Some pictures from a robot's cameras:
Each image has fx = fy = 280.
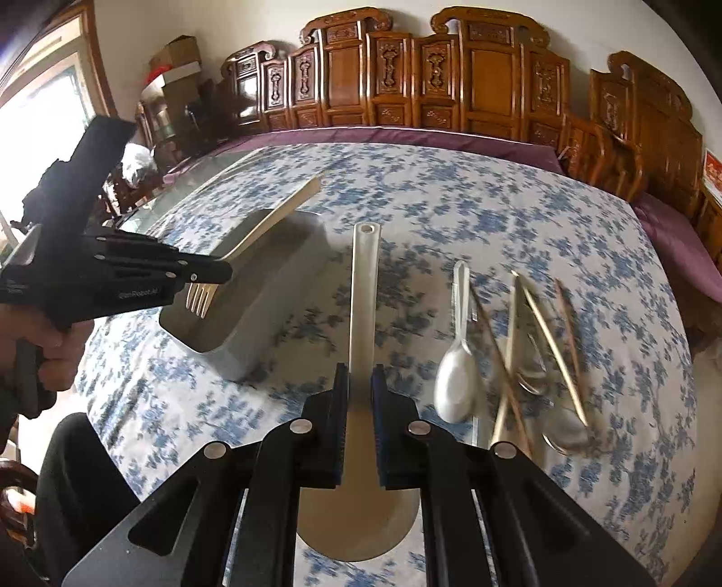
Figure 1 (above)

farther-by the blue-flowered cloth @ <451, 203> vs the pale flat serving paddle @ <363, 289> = 0.271 metres
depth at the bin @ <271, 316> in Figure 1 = 0.261 metres
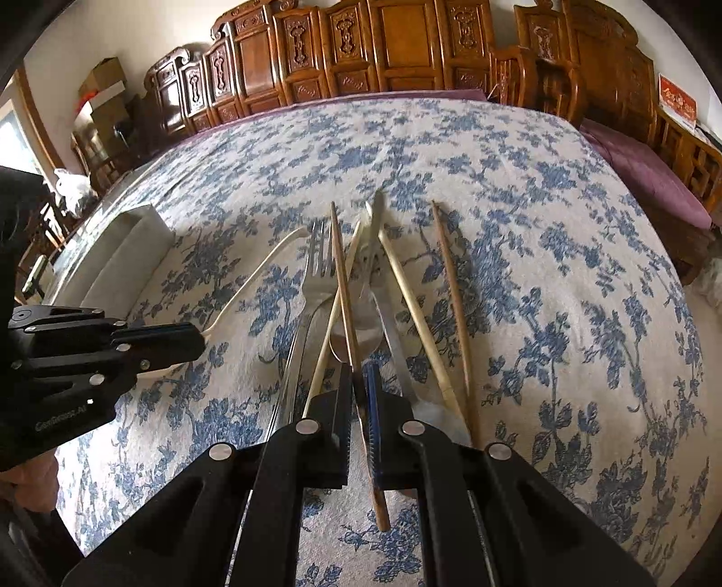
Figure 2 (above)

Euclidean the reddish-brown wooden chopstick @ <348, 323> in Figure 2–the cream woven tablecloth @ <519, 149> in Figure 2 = 0.306 metres
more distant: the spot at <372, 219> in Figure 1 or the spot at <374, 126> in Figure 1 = the spot at <374, 126> in Figure 1
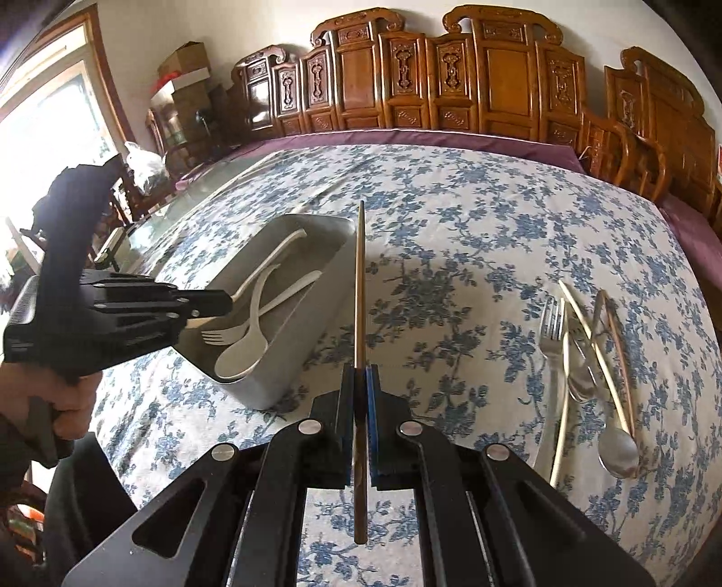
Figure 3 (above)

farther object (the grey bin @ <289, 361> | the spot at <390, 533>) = the grey bin @ <289, 361>
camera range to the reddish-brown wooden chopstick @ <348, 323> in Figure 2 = 0.157 metres
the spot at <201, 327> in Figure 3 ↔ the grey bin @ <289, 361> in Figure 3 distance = 0.116 metres
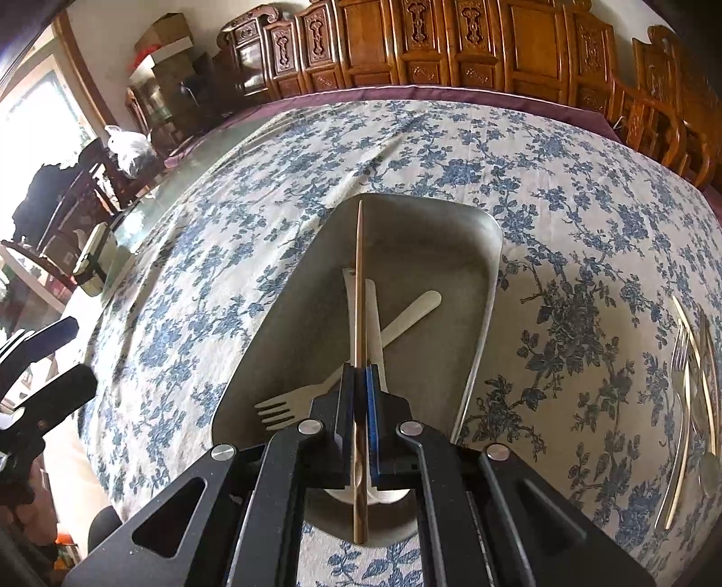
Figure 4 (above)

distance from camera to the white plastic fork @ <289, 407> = 0.171 metres
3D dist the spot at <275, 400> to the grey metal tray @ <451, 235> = 0.172 metres
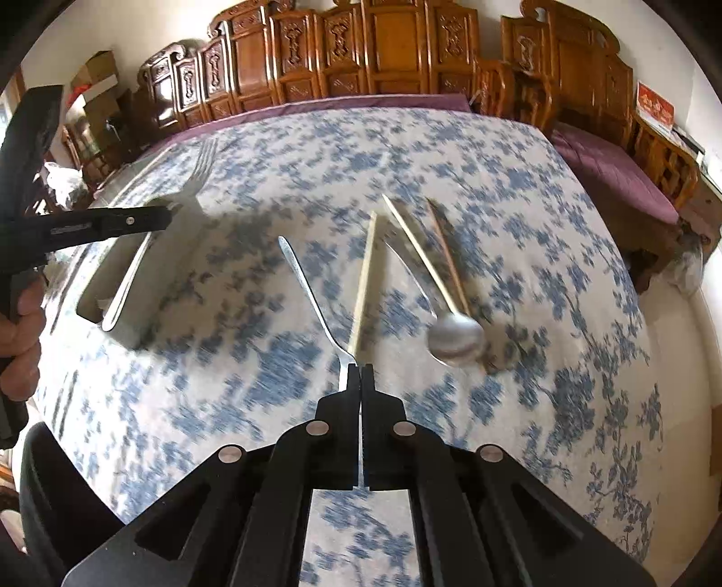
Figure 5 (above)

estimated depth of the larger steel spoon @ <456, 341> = 0.188 metres
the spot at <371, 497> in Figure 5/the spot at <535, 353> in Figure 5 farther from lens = the spot at <535, 353> in Figure 5
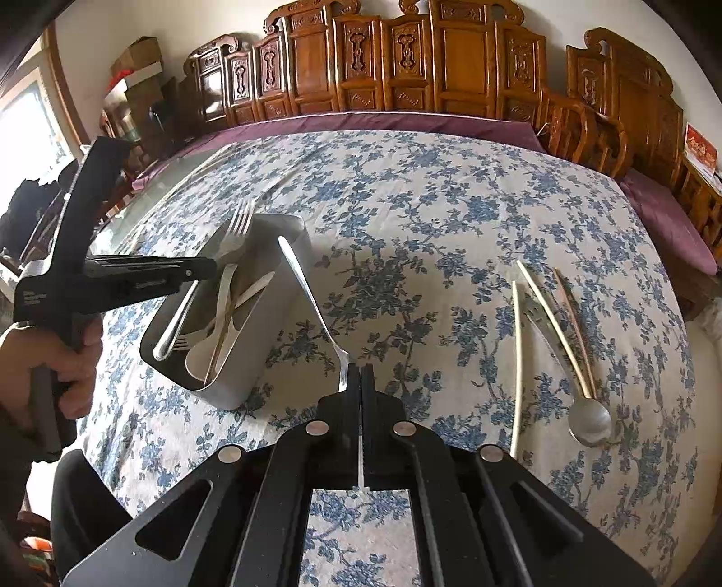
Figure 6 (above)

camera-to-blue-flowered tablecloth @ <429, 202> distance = 0.359 metres
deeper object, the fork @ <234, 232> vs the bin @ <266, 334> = the fork
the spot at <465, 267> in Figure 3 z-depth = 0.285 metres
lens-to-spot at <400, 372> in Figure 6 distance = 0.228 metres
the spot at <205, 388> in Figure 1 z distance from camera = 0.246 metres
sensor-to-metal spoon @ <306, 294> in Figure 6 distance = 0.289 metres
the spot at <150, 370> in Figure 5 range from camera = 0.213 metres
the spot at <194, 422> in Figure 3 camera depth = 0.217 metres
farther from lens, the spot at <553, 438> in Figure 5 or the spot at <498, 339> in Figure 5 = the spot at <498, 339> in Figure 5
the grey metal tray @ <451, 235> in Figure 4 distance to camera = 0.196 metres
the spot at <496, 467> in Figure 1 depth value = 0.058 metres
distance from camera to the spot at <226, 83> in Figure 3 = 1.325 metres
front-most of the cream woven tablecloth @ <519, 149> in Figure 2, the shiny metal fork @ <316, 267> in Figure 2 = the shiny metal fork
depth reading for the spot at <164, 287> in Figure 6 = 0.148 metres
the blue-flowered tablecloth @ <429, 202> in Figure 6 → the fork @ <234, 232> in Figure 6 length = 0.260 metres
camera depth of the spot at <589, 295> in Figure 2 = 0.142 metres
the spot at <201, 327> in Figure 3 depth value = 0.256 metres
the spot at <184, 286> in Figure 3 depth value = 0.365 metres
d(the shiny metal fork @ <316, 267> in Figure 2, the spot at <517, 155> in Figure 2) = 0.268 metres
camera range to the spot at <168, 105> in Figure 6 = 1.126 metres
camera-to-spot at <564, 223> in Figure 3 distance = 0.309 metres
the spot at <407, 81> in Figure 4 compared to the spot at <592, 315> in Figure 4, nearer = the spot at <592, 315> in Figure 4
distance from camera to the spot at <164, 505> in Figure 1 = 0.042 metres
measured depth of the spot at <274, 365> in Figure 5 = 0.208 metres
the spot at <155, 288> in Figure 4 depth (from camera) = 0.299 metres
